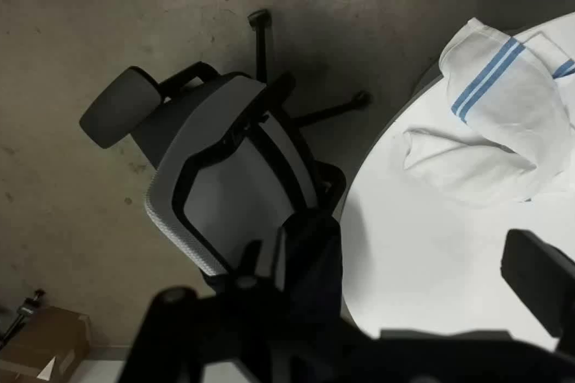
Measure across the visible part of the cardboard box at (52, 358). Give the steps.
True size ≈ 41.7 cm
Endpoints: (16, 333), (73, 373)
Apparent size = √((73 − 16)² + (373 − 333)²) = 70 px
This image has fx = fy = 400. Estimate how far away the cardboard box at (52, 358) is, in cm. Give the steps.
Distance from the camera = focal length × true size / apparent size = 400 × 41.7 / 70 = 238.3 cm
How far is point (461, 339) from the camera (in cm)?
9.7
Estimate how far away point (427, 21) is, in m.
1.282
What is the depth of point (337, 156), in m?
1.586
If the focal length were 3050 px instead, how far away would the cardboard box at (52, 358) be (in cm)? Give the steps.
Distance from the camera = focal length × true size / apparent size = 3050 × 41.7 / 70 = 1816.9 cm
